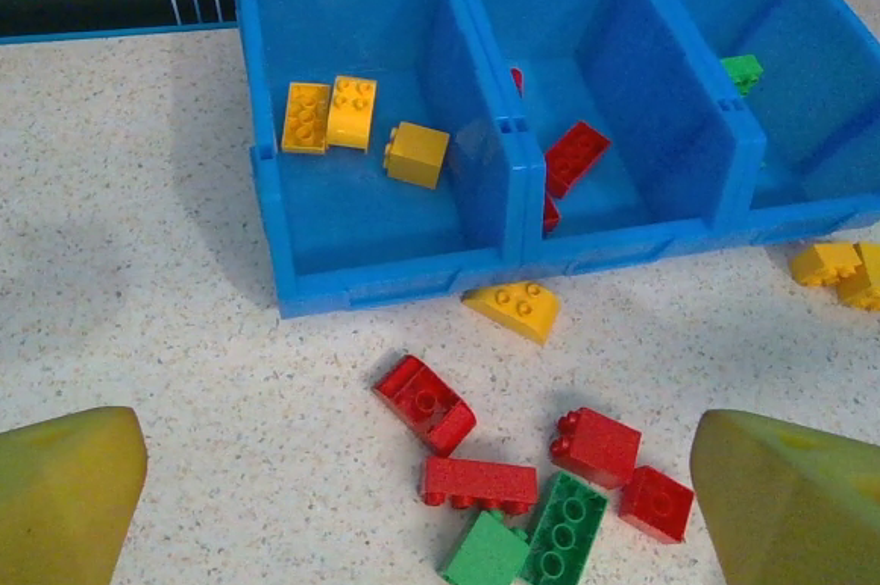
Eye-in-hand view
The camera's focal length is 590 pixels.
If you push the yellow wedge sideways from its left side, as seen from the camera, does it move away from the gripper or toward the gripper?
[A] away from the gripper
[B] toward the gripper

A

Would the red lego at (574, 155) survive a crop that discards the right half of the image?
[A] yes
[B] no

B

Working up from the photo's lower edge, would the yellow wedge be met sooner than the red lego at (574, 155)?
[A] yes
[B] no

A

